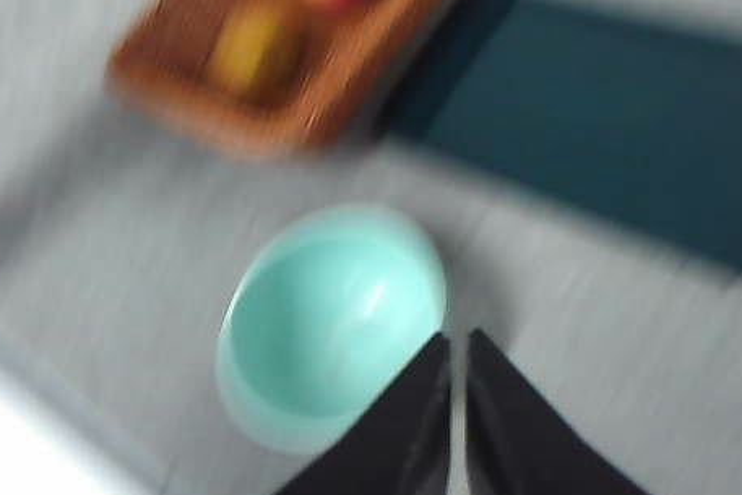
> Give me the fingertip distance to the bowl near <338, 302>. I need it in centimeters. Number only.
32
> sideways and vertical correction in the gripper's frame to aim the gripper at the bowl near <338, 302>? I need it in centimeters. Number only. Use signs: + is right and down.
[-7, 15]
